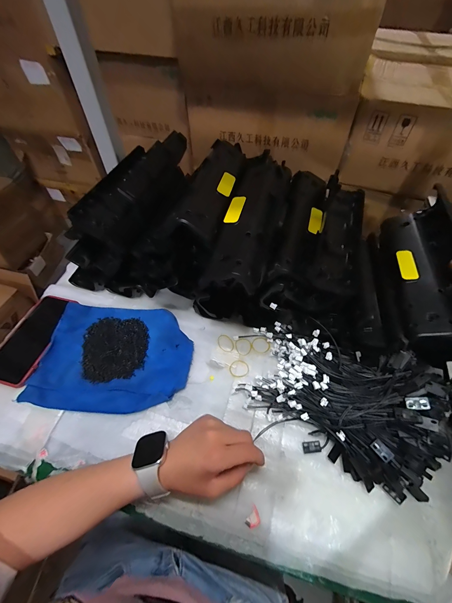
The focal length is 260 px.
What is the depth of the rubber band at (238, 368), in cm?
41.9
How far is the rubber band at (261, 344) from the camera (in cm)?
44.5
